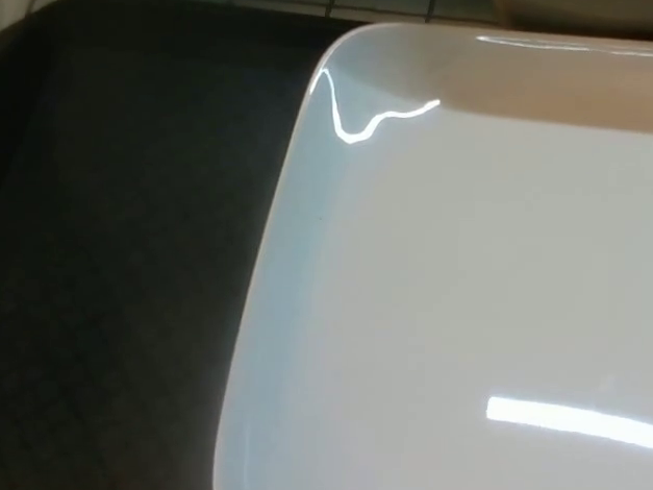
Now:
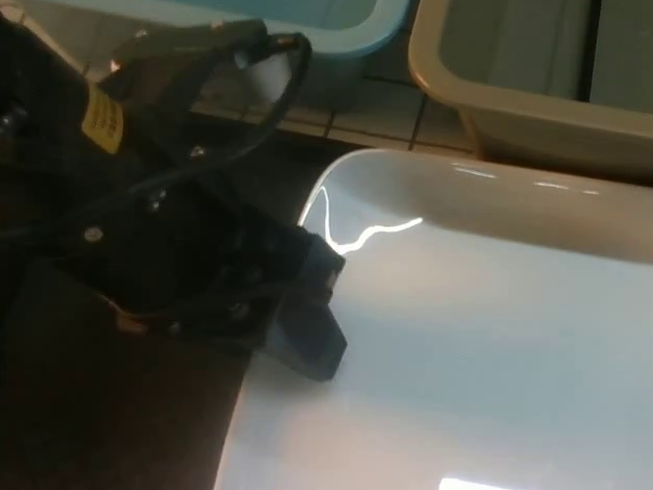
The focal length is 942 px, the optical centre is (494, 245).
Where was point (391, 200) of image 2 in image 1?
[404, 82]
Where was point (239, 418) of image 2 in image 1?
[242, 346]
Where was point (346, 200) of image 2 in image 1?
[350, 85]
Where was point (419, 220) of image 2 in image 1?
[437, 102]
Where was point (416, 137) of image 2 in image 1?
[432, 10]
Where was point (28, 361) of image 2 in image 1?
[4, 292]
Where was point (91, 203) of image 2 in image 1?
moved
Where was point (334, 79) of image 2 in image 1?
out of view
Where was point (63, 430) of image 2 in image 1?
[47, 368]
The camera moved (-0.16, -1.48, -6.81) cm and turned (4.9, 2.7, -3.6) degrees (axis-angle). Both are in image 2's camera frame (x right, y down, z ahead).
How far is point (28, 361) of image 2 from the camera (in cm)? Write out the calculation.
Match in image 1: (4, 292)
Lens distortion: small
Without the rotation = (4, 292) rotated by (-4.9, -2.7, 3.6) degrees = (-62, 342)
Disparity in x = -62 - 28 = -90 px
Pixels from centre = -62 - 494 = -556 px
Depth = (focal length * move right - pixels from centre * move ahead) / disparity = (942 * (-0.16) - (-556) * (-6.81)) / (-90) = (-150.72 - 3786.36) / (-90) = -3937.08 / (-90) = 43.7 cm
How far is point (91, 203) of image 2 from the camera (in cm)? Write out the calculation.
Match in image 1: it moved, so can't triangulate
Estimated depth ~ 29.2 cm
